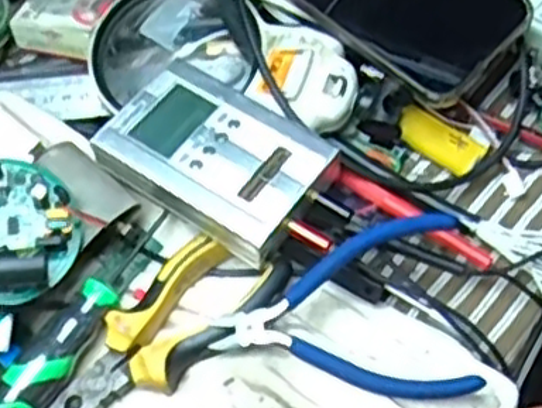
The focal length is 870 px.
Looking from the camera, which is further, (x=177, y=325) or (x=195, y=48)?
(x=195, y=48)

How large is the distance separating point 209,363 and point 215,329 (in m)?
0.017

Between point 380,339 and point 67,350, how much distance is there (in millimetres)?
147

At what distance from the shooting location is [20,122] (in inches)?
17.78

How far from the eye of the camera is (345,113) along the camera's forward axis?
1.475 feet

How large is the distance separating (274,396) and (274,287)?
5.0cm

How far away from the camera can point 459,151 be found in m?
0.468

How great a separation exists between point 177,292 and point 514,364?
0.563 ft

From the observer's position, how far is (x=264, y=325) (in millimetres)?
393

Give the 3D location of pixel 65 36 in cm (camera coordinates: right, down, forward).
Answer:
(-11.5, -9.4, 49.4)

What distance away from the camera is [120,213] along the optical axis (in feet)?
1.378

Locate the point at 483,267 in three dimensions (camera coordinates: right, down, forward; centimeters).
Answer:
(10.3, 3.1, 42.3)

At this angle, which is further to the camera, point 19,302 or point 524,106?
point 524,106

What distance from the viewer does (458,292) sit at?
17.27 inches

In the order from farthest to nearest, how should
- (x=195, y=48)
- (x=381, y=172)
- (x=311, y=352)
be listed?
(x=195, y=48)
(x=381, y=172)
(x=311, y=352)

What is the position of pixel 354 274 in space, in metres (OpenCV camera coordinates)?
(0.040, 0.034, 0.417)

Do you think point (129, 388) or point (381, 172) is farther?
point (381, 172)

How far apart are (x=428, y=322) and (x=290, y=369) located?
0.079 metres

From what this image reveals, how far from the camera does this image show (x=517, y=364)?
0.432 m

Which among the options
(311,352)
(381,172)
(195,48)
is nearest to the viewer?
(311,352)

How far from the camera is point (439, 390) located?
14.96 inches

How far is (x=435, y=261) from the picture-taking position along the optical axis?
0.422m

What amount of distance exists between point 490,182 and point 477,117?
0.117 feet
